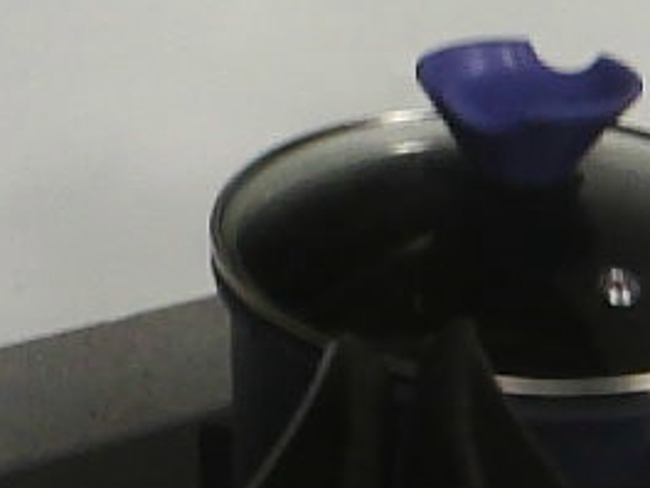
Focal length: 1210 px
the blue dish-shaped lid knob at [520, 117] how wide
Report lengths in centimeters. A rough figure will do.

5

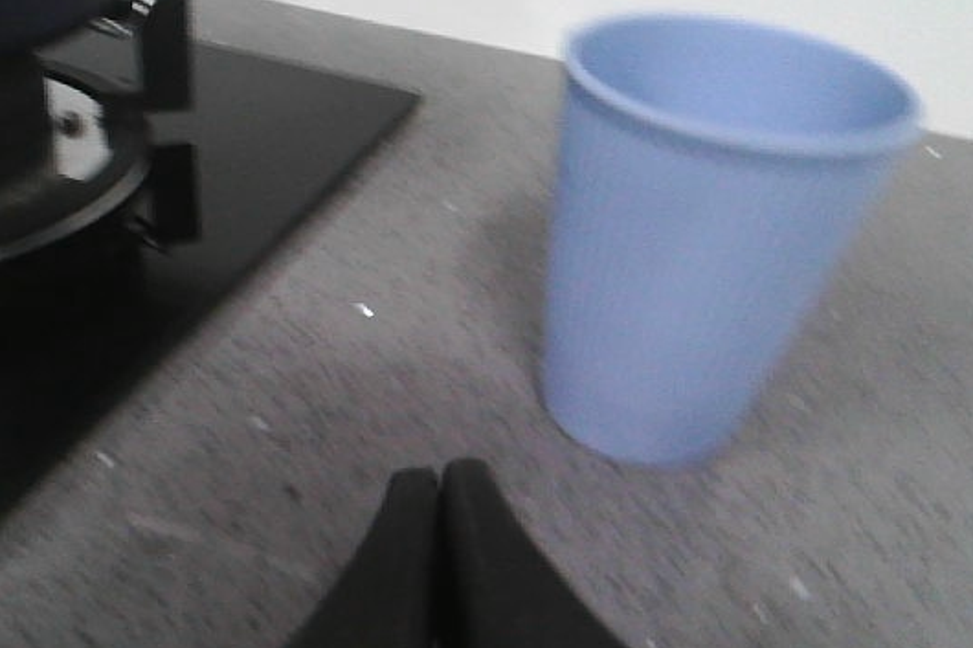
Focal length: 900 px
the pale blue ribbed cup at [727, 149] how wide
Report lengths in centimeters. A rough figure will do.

7

